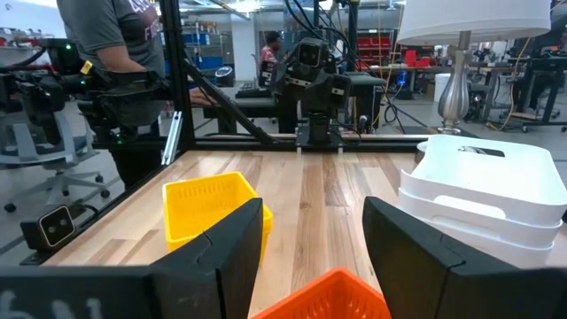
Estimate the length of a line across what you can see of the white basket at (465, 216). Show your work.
Actual span: about 2.9 cm
Edge pixels: (474, 234), (480, 205)
Span in the image = sqrt((480 - 474)^2 + (234 - 205)^2) = 30 px
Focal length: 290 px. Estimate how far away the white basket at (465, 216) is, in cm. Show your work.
Depth = focal length * actual span / span in the image = 290 * 2.9 / 30 = 28.0 cm
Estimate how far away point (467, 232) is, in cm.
27.3
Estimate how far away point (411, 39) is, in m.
0.554
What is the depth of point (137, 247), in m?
0.400
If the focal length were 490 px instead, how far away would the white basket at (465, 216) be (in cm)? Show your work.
Depth = focal length * actual span / span in the image = 490 * 2.9 / 30 = 47.4 cm
